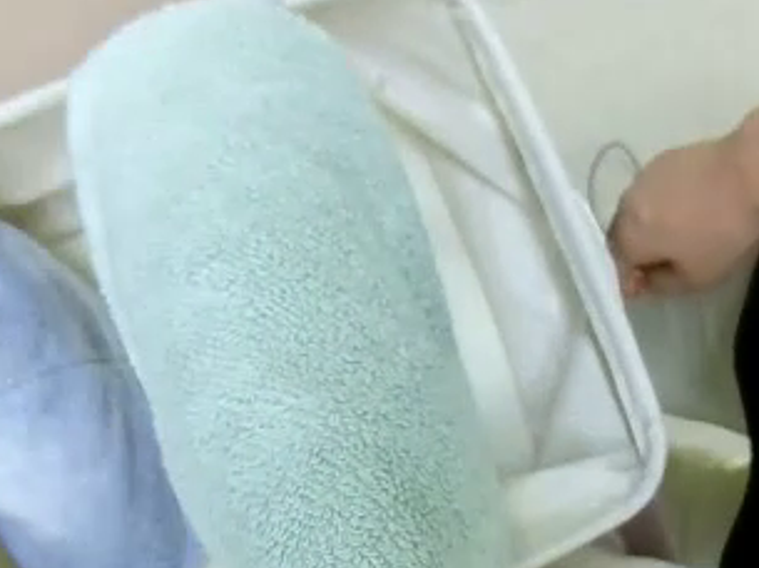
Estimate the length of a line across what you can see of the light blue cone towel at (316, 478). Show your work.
Real size ≈ 4.9 cm
Edges: (192, 519), (479, 426)
Size in the image = sqrt((479 - 192)^2 + (519 - 426)^2) = 302 px
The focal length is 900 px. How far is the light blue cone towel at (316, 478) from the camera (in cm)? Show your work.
Depth = focal length * real size / size in the image = 900 * 4.9 / 302 = 14.6 cm
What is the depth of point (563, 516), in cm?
32.5
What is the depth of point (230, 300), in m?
0.142
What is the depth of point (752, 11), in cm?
135.0
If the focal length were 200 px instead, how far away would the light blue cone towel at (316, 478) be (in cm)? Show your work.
Depth = focal length * real size / size in the image = 200 * 4.9 / 302 = 3.2 cm
